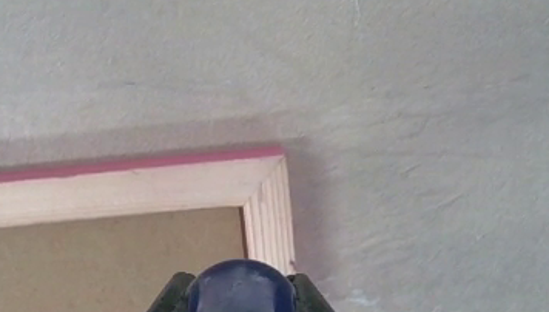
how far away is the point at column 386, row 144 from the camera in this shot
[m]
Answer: 0.220 metres
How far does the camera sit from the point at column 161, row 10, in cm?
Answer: 21.2 centimetres
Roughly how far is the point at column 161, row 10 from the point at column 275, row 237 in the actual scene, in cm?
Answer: 7.9 centimetres
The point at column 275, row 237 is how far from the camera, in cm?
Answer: 20.5 centimetres
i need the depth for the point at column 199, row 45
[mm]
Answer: 214 millimetres
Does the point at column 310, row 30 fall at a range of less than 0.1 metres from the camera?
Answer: no
